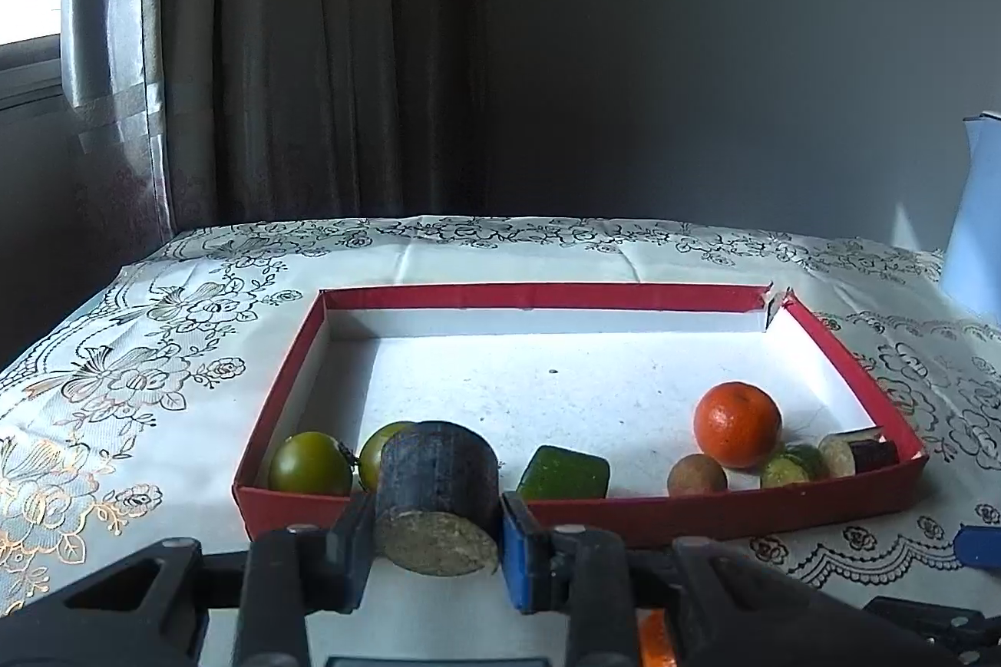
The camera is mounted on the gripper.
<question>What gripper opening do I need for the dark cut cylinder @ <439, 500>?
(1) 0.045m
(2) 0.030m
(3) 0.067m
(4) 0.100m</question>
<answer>(2)</answer>
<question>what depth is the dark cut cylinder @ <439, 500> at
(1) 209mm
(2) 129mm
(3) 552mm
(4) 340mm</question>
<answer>(2)</answer>
